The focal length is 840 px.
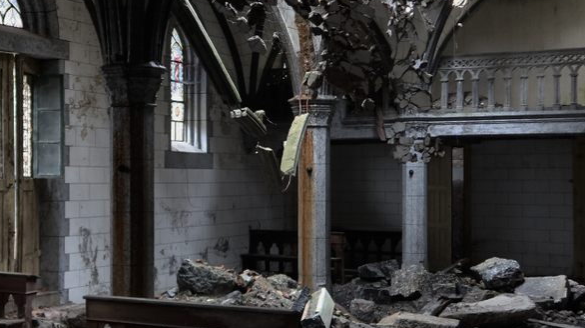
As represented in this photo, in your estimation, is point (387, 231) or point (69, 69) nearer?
point (69, 69)

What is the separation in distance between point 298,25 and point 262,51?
3.44 m

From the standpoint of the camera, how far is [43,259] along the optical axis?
34.6ft

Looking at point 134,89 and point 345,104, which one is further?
point 345,104

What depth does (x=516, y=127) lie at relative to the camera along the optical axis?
1314cm

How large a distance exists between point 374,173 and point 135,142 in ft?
37.0

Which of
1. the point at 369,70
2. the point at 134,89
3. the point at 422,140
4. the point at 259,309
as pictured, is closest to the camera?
the point at 259,309

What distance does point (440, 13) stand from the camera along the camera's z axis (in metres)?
12.9

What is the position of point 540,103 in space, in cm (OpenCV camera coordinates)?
(362, -89, 1285)

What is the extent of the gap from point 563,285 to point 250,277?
415 cm

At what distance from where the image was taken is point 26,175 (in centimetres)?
1034

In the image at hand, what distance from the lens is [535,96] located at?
663 inches

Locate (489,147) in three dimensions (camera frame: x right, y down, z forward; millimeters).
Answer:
(3798, -326, 16902)

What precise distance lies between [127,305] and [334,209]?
12.2 m

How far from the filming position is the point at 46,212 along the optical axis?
1049 cm

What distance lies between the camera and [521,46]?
16.9m

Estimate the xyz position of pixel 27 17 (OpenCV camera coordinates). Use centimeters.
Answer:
(-328, -182, 1017)

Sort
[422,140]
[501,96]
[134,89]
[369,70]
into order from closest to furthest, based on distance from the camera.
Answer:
[134,89] < [369,70] < [422,140] < [501,96]

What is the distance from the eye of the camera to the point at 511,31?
1702 cm

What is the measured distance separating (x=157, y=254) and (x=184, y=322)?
6.69 m

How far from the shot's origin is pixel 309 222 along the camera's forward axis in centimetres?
1077

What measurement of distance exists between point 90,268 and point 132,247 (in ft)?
15.6

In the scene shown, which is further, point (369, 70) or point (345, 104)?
point (345, 104)
